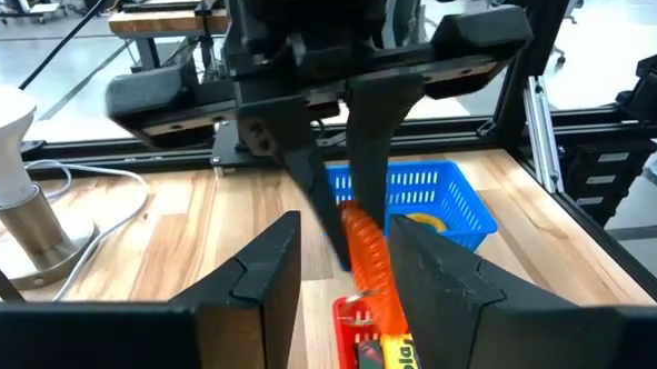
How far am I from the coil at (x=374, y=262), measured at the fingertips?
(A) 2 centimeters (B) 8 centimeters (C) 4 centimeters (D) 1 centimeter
C
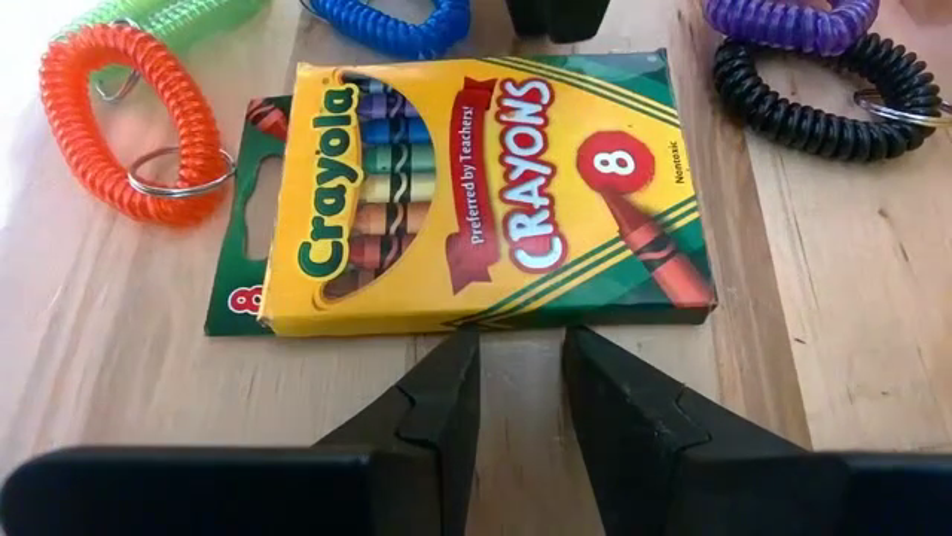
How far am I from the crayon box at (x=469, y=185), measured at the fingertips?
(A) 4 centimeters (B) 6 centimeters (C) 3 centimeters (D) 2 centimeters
A
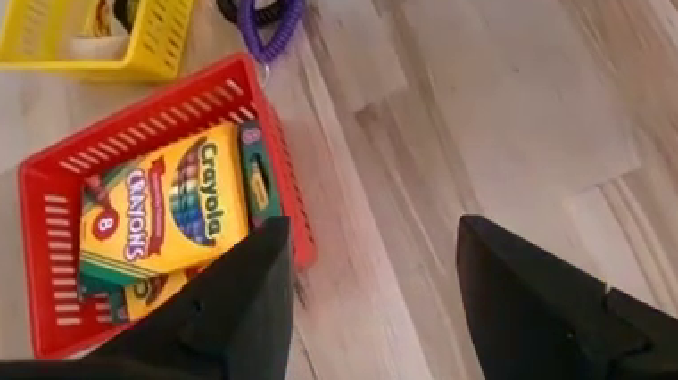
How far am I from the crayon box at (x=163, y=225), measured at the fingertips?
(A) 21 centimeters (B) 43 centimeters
A
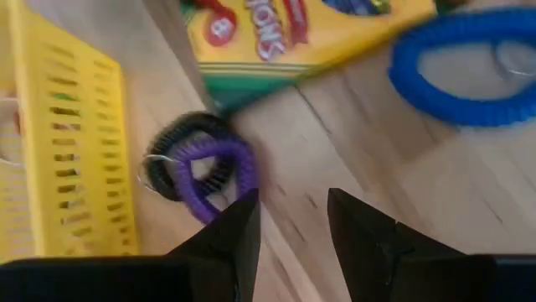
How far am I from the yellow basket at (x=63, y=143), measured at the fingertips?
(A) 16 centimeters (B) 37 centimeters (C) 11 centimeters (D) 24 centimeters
C
